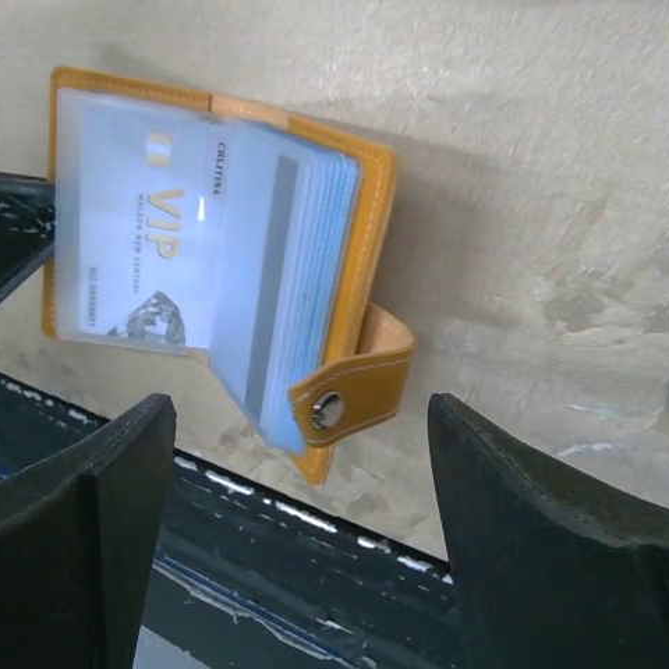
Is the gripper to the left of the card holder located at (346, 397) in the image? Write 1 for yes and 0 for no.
1
